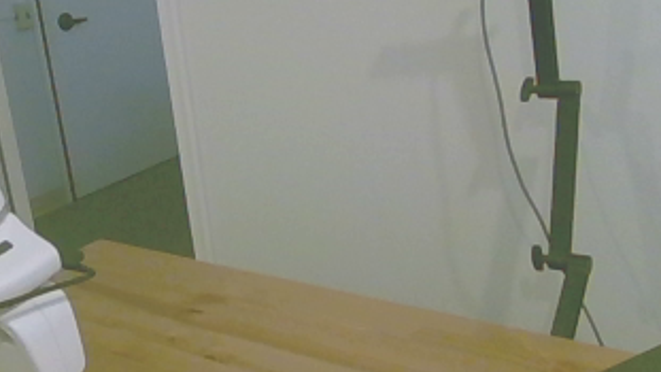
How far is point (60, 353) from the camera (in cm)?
60.0
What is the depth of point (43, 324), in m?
0.59
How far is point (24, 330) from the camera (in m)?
0.58
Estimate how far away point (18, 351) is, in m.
0.61
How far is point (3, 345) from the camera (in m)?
0.62
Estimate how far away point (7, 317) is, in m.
0.58
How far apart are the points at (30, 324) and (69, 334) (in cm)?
3.4
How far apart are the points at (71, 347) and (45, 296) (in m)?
0.04
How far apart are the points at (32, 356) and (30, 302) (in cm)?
3.7
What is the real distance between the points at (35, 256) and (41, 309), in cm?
3.8
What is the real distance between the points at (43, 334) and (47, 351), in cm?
1.3
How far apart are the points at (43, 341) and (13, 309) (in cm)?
3.1
